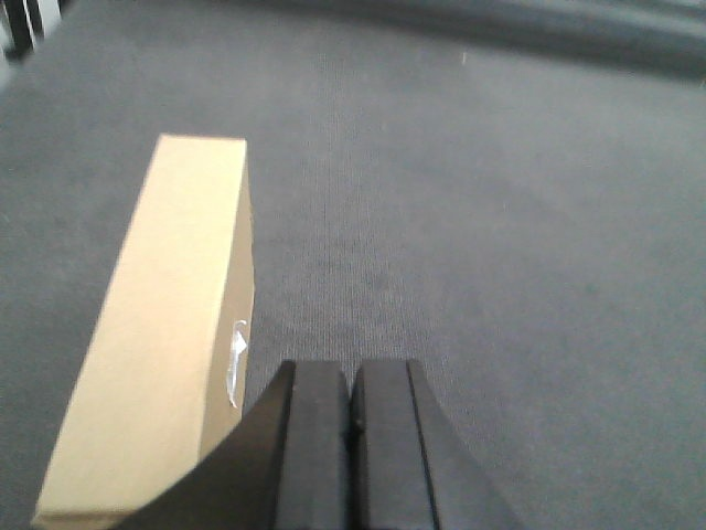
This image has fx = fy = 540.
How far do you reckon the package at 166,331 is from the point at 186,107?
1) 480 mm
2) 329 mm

1)

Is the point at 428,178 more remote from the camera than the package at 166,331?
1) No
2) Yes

2)

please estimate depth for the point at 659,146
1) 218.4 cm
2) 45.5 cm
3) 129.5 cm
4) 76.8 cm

4)

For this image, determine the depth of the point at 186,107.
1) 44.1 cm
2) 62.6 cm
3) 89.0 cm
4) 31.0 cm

2)

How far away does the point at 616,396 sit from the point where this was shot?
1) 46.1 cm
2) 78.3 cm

1)

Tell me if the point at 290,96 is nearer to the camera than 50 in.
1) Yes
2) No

1)

